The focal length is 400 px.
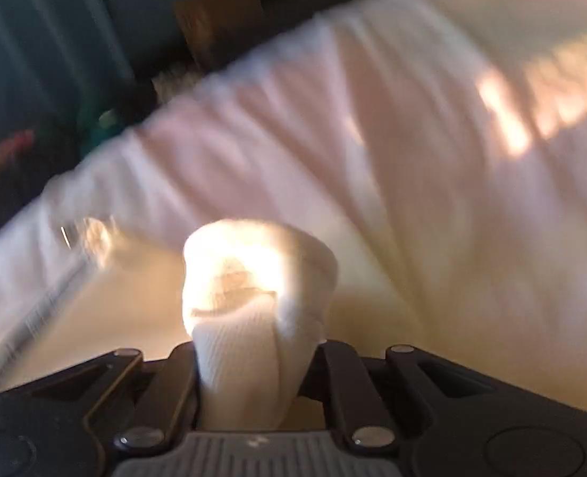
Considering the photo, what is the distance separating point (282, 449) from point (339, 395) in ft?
0.060

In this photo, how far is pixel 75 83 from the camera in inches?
45.11

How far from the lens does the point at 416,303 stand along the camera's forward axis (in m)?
0.206

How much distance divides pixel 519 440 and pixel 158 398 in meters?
0.066

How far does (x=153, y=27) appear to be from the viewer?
4.145 feet

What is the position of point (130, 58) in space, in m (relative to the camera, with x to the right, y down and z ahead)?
(-0.582, -0.656, 1.242)

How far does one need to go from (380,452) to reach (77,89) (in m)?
1.445

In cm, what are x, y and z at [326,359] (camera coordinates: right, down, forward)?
(0.8, 2.8, 9.0)

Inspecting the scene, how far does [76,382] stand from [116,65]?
4.726 feet

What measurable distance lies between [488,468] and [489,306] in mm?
164

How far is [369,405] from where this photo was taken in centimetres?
6.8

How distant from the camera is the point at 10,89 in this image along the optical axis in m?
1.007

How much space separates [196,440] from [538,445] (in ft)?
0.190

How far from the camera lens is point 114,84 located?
4.030 feet

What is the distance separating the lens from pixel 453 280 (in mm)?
212

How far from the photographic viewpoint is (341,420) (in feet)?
0.209

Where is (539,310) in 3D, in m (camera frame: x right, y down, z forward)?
(0.131, 0.038, 0.177)

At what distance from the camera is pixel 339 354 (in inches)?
3.60
